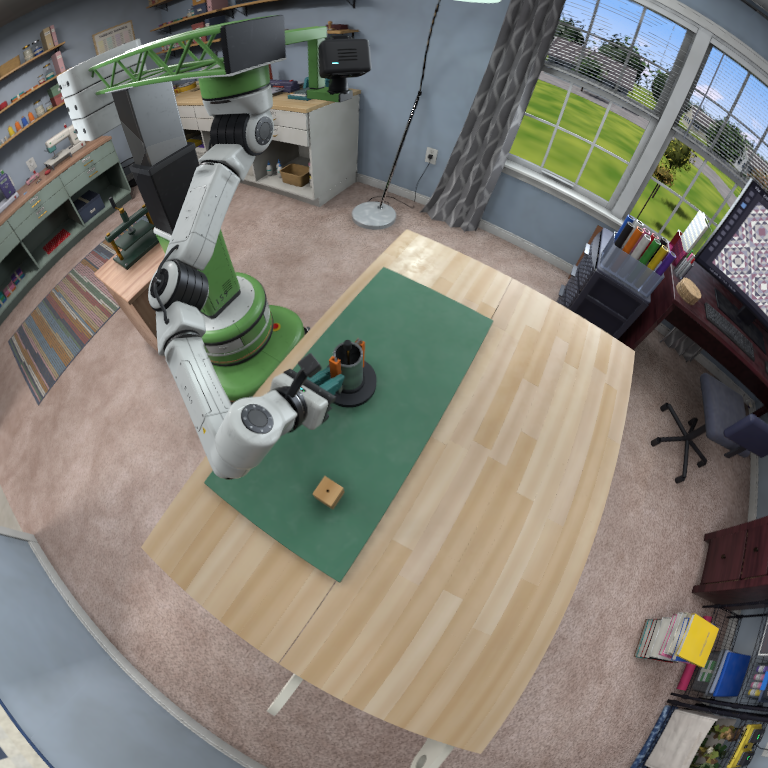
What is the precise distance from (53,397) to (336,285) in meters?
2.06

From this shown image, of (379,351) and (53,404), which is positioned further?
(53,404)

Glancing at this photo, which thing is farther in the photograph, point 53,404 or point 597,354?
point 53,404

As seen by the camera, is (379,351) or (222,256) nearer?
(379,351)

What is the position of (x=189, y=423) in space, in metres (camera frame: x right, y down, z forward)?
(-0.995, 0.202, 1.601)

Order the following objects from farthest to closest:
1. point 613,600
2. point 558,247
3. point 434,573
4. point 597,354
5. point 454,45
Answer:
point 558,247
point 454,45
point 613,600
point 597,354
point 434,573

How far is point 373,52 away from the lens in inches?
65.12

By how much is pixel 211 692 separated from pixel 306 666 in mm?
1184

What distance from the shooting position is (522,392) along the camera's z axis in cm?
77.4

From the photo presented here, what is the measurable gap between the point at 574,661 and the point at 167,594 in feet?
6.39

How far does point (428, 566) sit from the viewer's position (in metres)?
0.59

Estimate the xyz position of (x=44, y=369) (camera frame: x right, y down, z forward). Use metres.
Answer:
(-2.401, -0.103, 1.655)

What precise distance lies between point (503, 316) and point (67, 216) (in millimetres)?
4231

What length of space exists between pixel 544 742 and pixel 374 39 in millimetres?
4196

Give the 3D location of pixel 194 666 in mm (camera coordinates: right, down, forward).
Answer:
(-847, 1263, 1045)

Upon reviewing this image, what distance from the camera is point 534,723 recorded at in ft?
3.23

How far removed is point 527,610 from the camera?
1.790 feet

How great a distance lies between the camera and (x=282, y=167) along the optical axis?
2432 mm

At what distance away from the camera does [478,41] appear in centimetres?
132.3

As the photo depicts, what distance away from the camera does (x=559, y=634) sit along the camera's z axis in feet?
3.98

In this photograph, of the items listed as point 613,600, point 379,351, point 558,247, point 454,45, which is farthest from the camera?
point 558,247

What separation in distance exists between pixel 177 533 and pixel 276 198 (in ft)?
8.96

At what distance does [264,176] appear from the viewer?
2520 millimetres
